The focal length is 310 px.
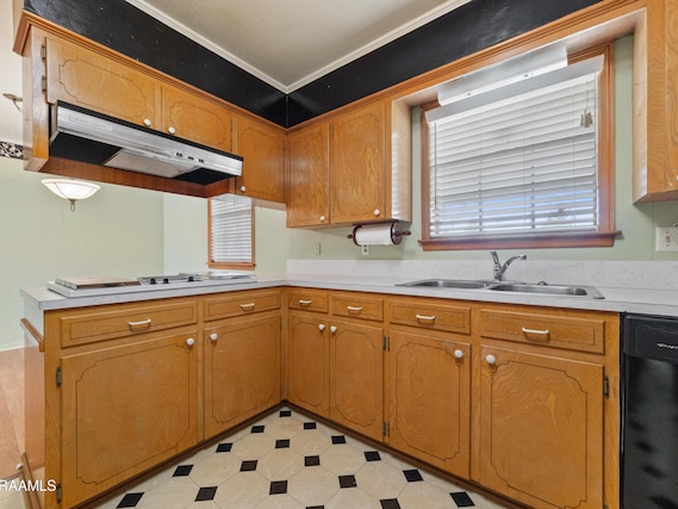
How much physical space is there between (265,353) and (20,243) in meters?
3.74

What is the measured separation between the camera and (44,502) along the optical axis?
1.21 meters

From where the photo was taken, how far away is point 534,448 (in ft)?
4.26

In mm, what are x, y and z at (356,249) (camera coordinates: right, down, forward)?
(141, -38, 2526)

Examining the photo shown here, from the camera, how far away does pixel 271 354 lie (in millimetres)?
2137

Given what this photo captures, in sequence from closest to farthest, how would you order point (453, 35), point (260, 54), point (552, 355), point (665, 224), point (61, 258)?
point (552, 355) < point (665, 224) < point (453, 35) < point (260, 54) < point (61, 258)

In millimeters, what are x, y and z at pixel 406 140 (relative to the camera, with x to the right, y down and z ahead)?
(470, -797, 2187)

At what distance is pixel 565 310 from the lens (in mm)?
1222

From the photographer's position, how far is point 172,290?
159 centimetres

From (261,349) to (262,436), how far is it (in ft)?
1.69

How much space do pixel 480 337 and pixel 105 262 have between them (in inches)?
187

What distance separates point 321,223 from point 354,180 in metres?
0.42

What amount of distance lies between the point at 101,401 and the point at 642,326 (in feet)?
6.97

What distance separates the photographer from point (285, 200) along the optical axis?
2.64 metres

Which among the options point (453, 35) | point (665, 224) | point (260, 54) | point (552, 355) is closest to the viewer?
point (552, 355)

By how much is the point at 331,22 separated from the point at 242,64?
2.62 ft

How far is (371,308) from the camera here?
1.78 meters

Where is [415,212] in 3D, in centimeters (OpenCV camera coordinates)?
(54, -30, 223)

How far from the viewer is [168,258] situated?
4.32 m

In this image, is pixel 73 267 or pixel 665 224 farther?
pixel 73 267

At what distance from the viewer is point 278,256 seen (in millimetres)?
3052

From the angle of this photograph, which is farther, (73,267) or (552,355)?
(73,267)

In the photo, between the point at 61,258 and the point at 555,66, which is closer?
the point at 555,66
